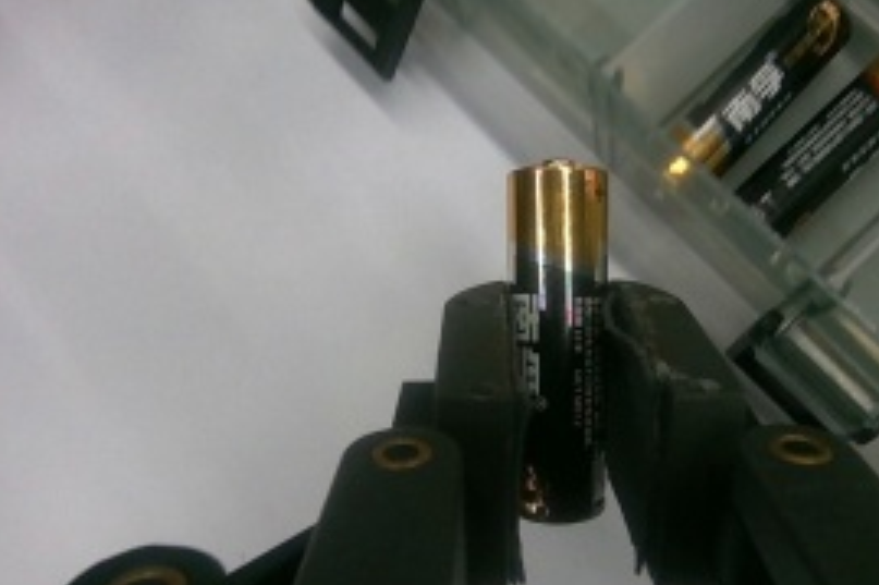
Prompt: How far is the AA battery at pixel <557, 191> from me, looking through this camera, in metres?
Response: 0.082 metres.

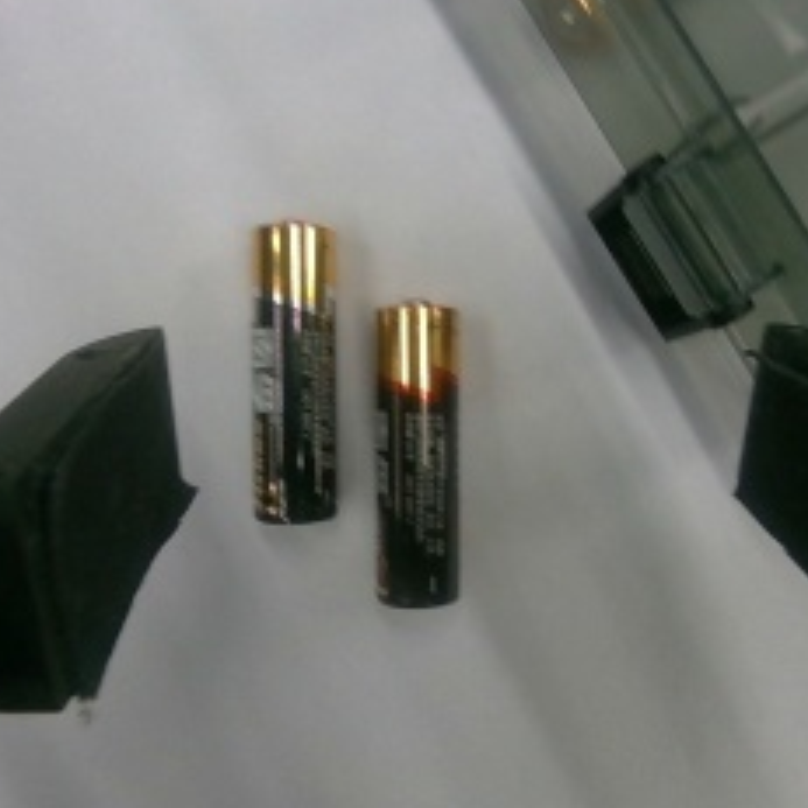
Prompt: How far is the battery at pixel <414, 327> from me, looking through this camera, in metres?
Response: 0.122 metres.

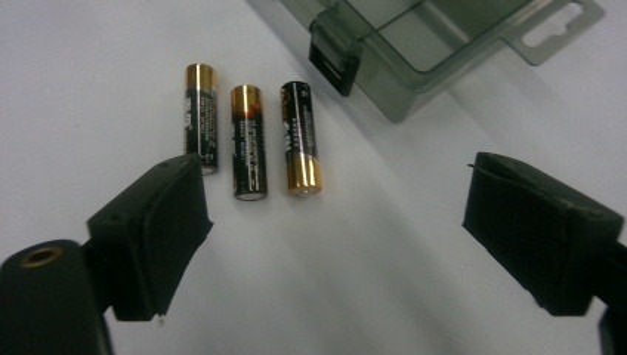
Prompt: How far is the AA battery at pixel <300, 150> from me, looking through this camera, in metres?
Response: 0.133 metres.

